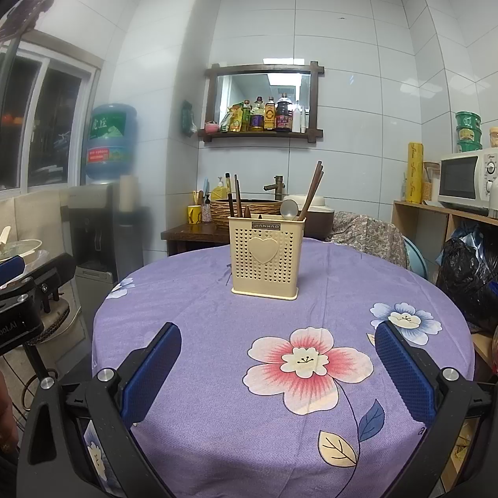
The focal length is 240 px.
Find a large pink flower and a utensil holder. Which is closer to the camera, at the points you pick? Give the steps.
Large pink flower: at (302, 367), depth: about 28.0 cm
Utensil holder: at (267, 244), depth: about 44.0 cm
Depths: 28.0 < 44.0
Closer: large pink flower
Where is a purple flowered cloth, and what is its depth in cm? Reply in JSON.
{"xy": [278, 410], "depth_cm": 21.2}
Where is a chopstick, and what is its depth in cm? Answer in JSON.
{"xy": [304, 212], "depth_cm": 47.5}
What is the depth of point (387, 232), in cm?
101.5
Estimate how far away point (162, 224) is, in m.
1.145
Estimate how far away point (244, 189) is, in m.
1.467
